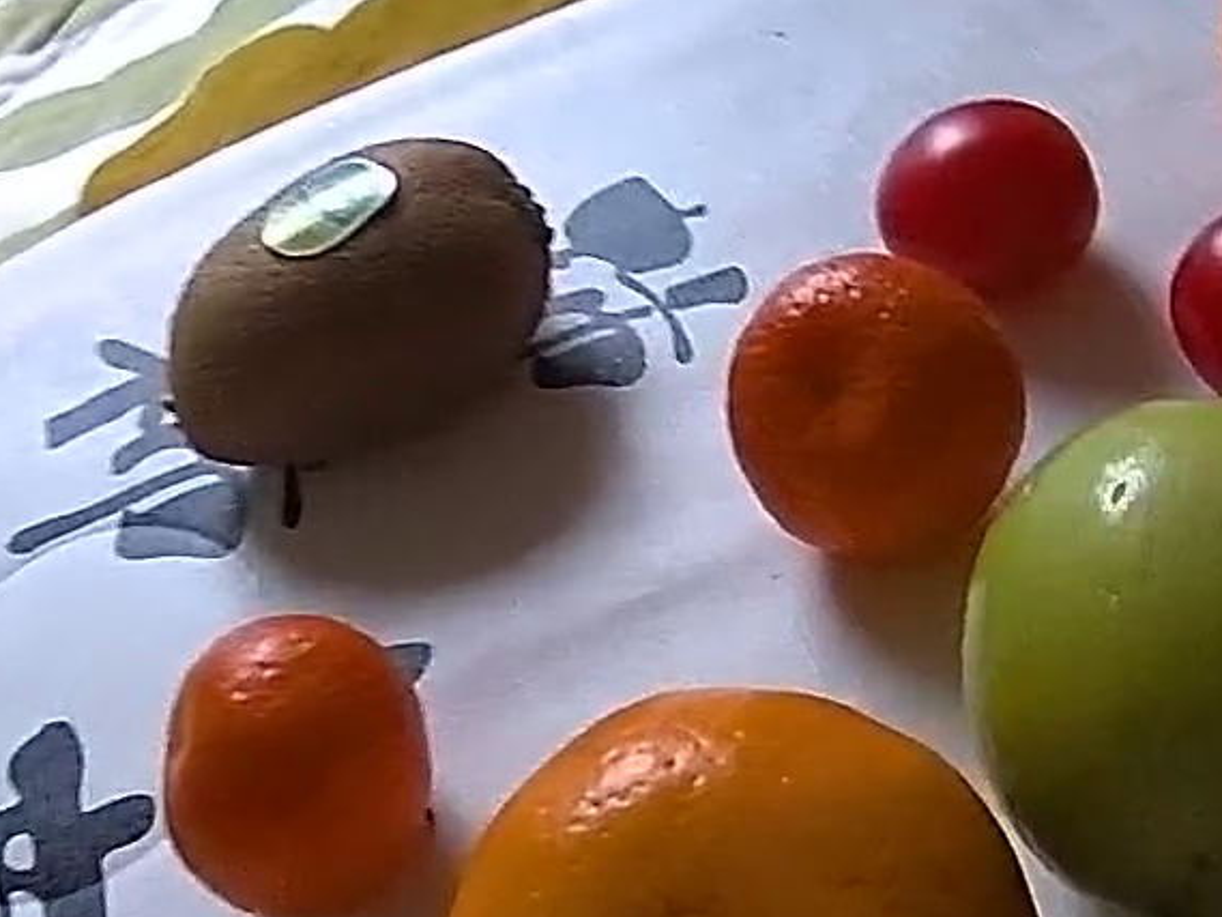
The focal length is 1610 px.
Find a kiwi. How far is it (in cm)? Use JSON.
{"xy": [394, 278], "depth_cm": 23.3}
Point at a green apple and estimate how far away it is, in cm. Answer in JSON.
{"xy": [1216, 675], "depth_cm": 14.2}
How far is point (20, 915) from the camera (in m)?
0.211
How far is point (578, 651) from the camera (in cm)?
21.9
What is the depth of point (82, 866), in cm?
21.4
